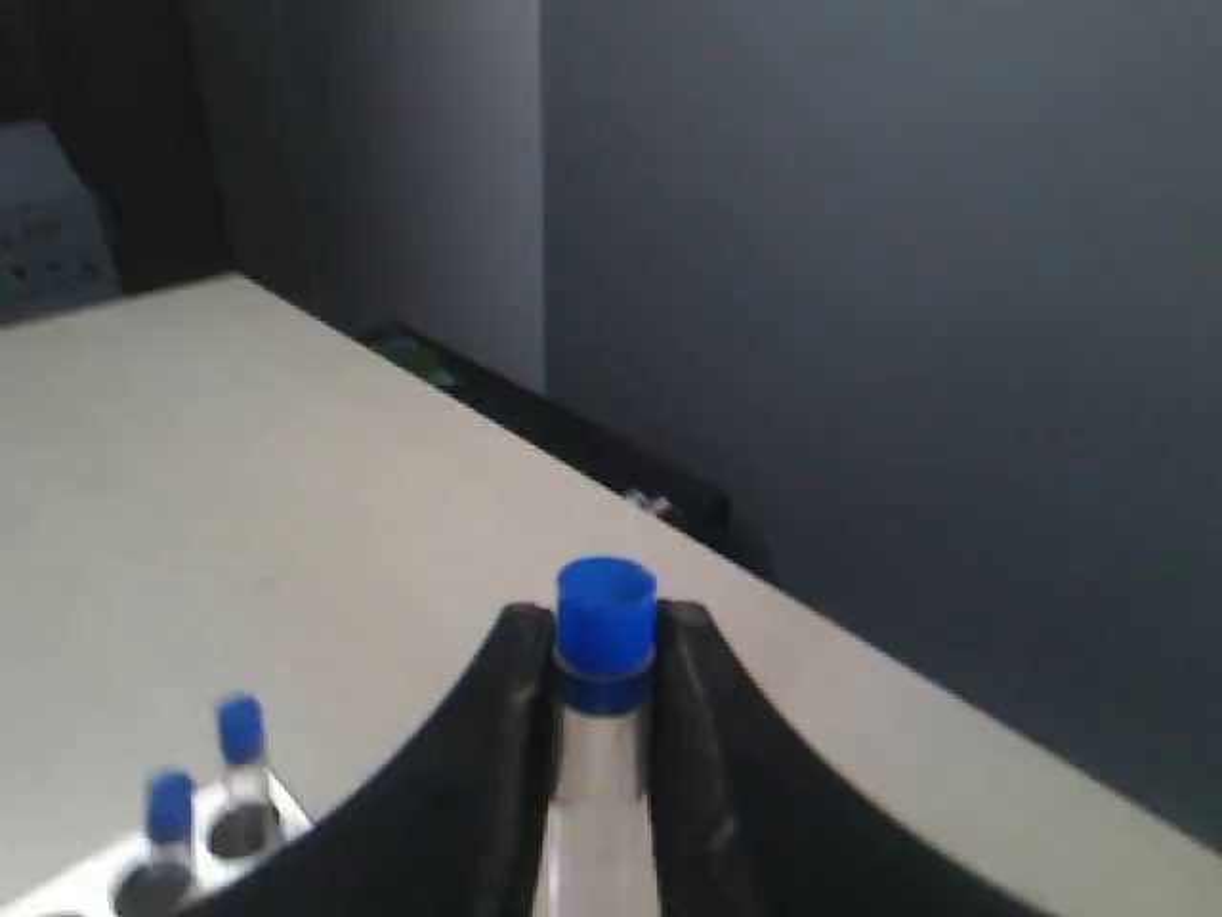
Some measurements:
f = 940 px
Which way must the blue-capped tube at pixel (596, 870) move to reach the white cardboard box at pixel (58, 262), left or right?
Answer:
Left.
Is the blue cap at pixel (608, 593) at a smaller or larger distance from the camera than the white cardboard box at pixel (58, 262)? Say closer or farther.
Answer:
Closer.
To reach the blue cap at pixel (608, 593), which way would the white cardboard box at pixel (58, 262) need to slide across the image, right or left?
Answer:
Right.
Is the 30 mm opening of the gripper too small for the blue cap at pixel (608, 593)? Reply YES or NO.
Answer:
NO.
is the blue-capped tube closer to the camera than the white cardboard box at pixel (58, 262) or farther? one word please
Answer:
Closer.
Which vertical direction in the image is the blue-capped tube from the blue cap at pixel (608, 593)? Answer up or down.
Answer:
Down.
